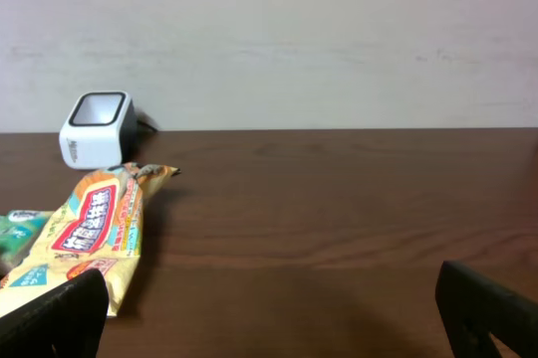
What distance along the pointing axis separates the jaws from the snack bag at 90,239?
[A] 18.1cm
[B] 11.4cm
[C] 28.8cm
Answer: [A]
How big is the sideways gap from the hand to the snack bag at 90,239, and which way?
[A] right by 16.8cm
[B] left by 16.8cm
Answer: [B]
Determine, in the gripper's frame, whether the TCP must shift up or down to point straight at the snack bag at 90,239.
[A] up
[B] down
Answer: [B]
